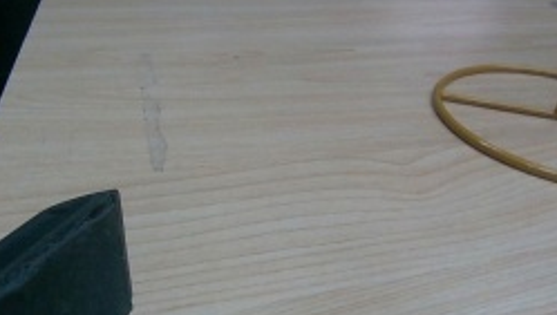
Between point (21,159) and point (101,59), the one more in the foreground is point (21,159).
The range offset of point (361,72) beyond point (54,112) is 69 mm.
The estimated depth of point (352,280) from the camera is 178 mm.
